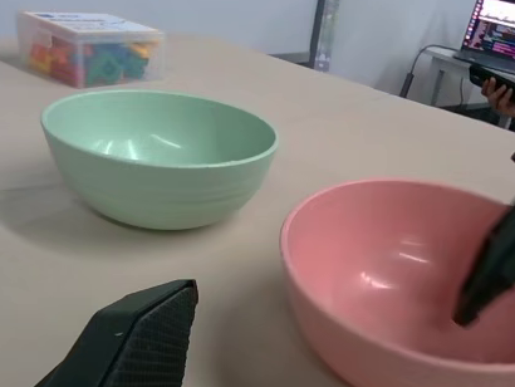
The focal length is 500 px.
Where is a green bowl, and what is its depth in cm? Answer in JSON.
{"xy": [145, 137], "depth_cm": 36.7}
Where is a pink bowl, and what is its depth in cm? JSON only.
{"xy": [378, 253], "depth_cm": 28.5}
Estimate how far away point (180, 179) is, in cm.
26.1
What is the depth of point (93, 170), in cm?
25.8
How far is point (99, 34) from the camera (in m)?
0.522
